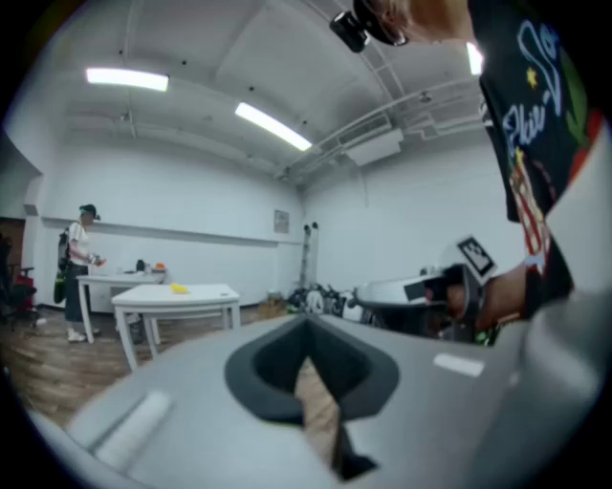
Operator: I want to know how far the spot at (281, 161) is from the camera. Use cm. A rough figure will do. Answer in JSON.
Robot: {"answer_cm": 282}
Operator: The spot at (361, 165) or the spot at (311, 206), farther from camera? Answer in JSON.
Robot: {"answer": "spot at (311, 206)"}
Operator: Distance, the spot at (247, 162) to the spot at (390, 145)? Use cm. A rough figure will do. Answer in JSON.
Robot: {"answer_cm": 263}
